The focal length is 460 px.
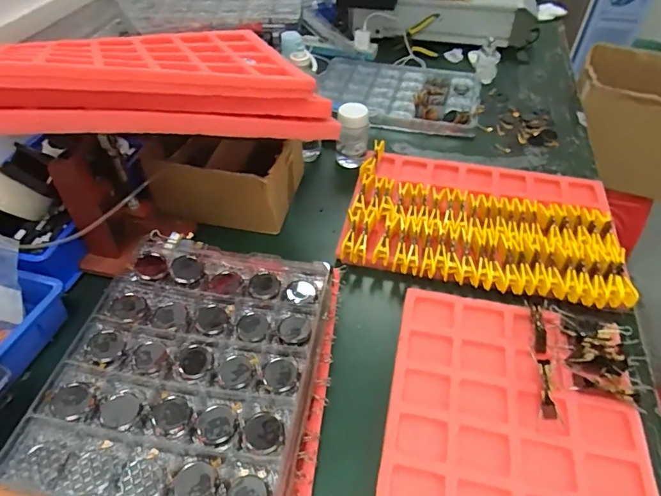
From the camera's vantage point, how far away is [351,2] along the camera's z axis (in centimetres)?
153.5

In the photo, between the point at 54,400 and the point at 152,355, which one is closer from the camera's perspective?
the point at 54,400

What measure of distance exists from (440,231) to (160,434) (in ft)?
1.826

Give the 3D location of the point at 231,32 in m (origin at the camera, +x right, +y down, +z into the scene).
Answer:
(-0.191, -0.414, 0.891)

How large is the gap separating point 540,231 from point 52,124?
78.1cm

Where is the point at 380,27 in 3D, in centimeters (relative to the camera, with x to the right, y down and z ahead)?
(16.2, -71.9, 151.7)

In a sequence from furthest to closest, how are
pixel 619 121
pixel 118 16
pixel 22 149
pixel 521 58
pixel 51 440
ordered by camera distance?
pixel 521 58
pixel 619 121
pixel 118 16
pixel 22 149
pixel 51 440

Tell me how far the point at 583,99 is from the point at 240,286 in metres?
1.126

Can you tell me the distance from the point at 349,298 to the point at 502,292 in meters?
0.259

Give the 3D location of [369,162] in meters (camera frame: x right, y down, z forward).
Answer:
(0.083, -0.182, 0.992)

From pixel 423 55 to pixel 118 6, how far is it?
3.004 ft

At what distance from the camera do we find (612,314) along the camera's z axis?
766 millimetres

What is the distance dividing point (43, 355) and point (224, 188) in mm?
391

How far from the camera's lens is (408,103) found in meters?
1.257

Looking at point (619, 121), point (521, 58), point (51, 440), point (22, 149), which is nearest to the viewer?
point (51, 440)

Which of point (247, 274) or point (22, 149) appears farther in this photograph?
point (22, 149)

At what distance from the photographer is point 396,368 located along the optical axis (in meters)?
0.687

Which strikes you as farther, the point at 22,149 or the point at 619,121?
the point at 619,121

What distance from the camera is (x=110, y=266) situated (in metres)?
0.838

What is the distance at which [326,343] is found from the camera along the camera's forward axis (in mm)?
686

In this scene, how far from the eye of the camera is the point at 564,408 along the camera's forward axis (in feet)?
2.083

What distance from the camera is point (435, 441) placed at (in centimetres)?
60.7

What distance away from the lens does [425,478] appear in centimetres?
57.6
